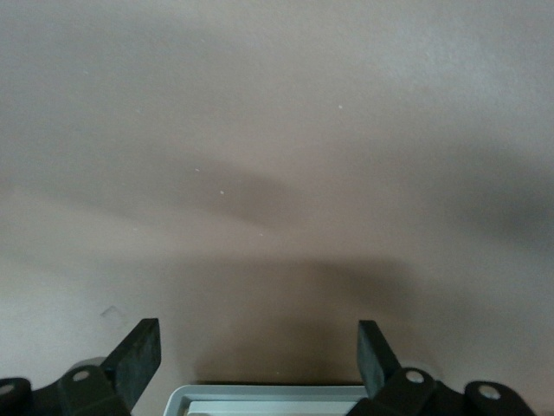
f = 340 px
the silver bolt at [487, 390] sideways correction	right by 71 mm
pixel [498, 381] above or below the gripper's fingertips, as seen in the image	below
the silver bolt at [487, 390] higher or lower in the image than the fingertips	lower
